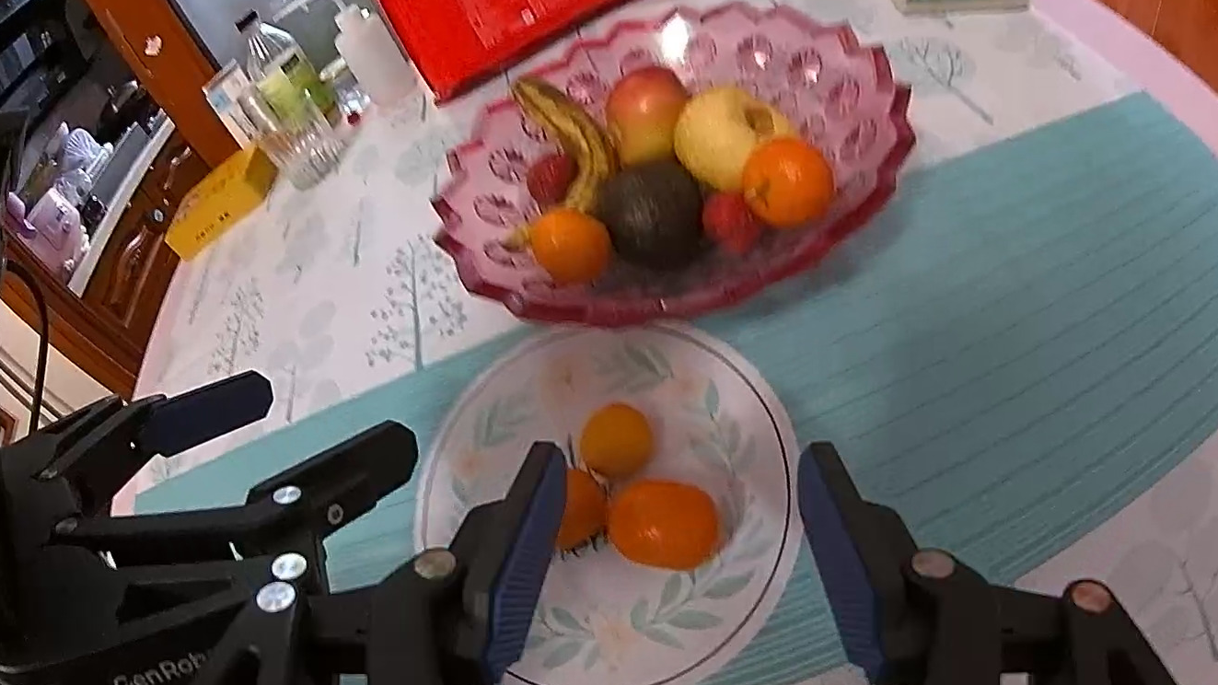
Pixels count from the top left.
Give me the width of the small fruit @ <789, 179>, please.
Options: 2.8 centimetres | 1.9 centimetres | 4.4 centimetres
4.4 centimetres
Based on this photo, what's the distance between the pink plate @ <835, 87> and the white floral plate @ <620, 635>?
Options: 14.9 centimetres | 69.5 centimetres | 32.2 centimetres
32.2 centimetres
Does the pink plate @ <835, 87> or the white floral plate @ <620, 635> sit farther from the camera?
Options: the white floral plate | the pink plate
the pink plate
